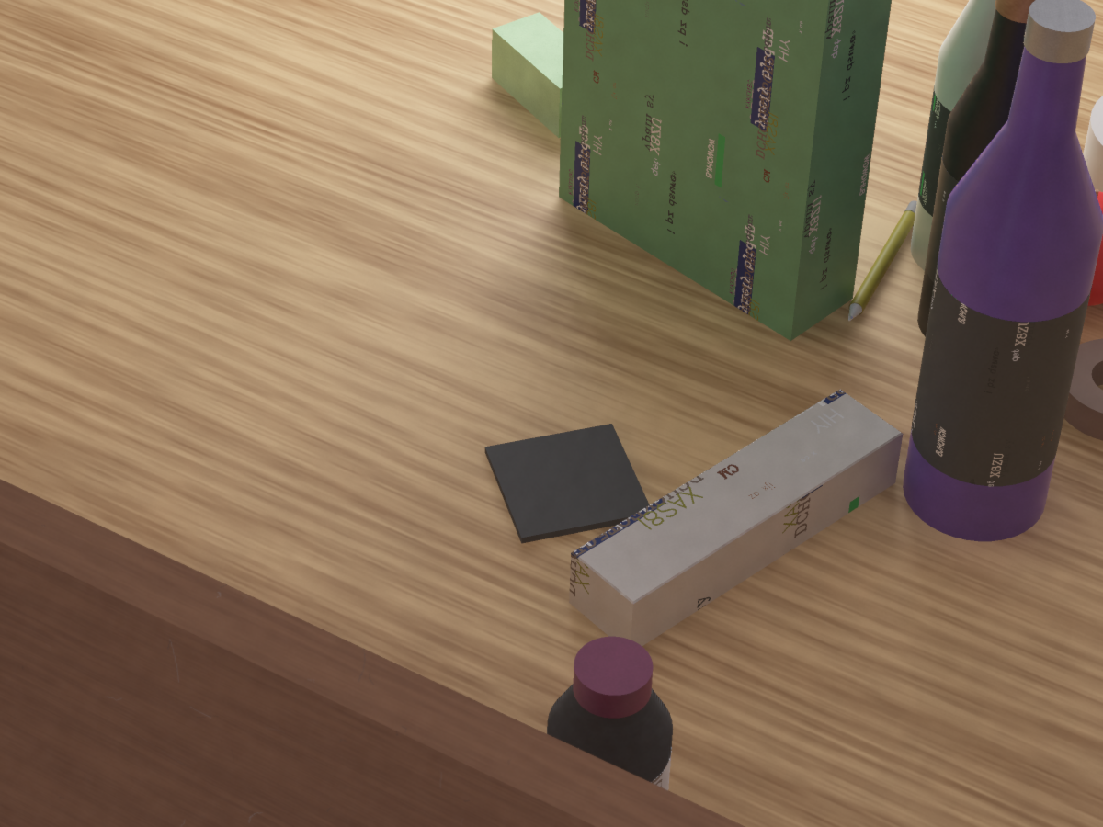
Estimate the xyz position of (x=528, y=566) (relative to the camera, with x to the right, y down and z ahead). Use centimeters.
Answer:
(-1.2, 7.9, 130.6)

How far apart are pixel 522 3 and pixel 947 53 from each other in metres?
0.382

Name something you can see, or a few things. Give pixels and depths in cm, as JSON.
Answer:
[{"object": "bottle", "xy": [1009, 300], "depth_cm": 121.8}, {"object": "pen", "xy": [882, 261], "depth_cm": 148.4}]

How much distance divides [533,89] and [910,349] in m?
0.309

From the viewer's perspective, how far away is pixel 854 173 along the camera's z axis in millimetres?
1398

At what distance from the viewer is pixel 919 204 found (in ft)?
4.845

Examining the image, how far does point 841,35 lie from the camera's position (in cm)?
131.5

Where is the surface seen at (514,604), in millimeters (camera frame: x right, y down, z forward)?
(-19, 97, 1286)

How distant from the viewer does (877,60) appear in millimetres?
1354

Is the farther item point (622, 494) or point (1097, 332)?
point (1097, 332)

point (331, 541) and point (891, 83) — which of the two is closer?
point (331, 541)

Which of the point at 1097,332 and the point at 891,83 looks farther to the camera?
the point at 891,83

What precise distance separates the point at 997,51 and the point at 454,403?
34.7cm

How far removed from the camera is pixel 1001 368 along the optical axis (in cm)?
124.6

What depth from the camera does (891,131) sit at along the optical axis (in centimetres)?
159.5

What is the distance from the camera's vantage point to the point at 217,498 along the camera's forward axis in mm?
1338

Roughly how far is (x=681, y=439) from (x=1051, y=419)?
0.207m

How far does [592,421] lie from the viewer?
138.9cm
